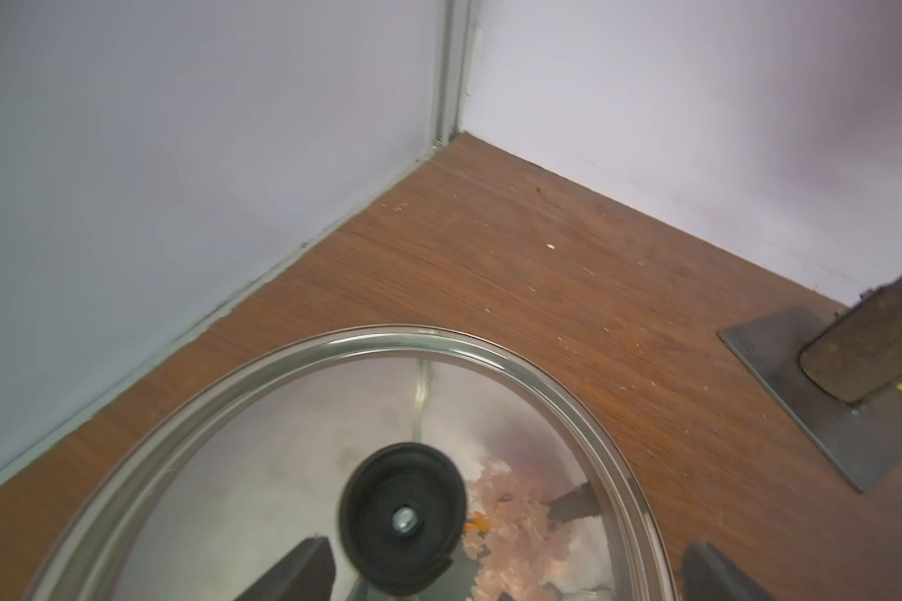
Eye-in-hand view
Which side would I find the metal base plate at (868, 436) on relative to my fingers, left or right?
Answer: right
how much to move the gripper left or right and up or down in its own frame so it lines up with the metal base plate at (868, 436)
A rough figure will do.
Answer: 0.32 m to the right, then 0.14 m down
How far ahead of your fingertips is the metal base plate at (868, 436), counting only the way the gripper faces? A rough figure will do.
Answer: 0.19 m
